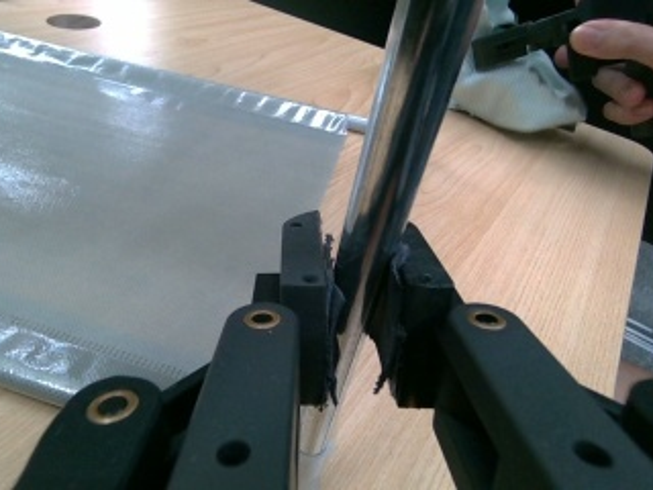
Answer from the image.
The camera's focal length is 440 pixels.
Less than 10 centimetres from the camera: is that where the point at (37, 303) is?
nope
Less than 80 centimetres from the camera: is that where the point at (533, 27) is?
yep
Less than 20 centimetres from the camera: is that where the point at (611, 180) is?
nope
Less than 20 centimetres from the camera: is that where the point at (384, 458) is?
yep
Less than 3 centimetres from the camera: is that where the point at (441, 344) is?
nope
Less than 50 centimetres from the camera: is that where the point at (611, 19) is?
yep
